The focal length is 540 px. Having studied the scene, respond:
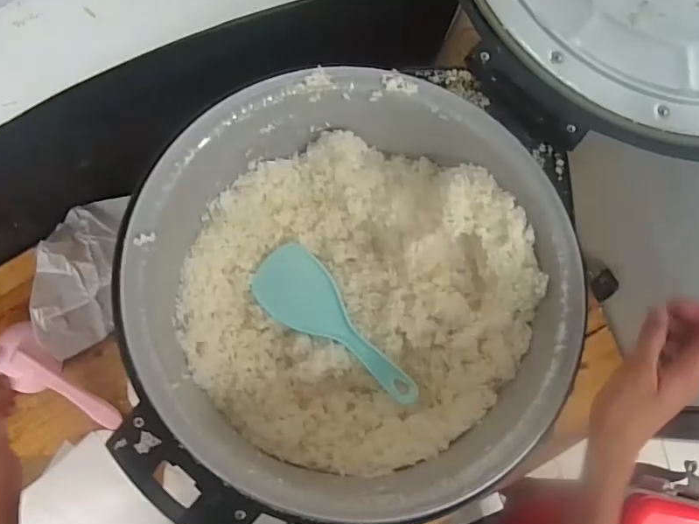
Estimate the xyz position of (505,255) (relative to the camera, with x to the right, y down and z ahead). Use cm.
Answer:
(13.3, -0.9, 44.7)

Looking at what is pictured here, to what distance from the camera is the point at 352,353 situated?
1.632 feet

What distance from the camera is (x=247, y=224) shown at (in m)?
0.517

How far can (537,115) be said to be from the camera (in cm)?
43.4

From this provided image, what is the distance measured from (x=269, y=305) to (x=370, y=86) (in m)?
0.226

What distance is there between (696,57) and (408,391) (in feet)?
1.300

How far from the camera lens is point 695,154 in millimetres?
389

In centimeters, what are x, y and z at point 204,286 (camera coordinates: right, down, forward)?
(-13.8, 2.2, 50.5)

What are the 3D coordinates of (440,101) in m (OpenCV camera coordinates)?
(0.078, -0.139, 0.443)

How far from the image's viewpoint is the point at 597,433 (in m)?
0.345

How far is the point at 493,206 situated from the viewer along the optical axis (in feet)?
1.462

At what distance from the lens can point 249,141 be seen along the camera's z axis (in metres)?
0.468

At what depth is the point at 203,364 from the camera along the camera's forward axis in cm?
50.0

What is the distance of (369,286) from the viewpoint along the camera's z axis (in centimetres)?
51.6
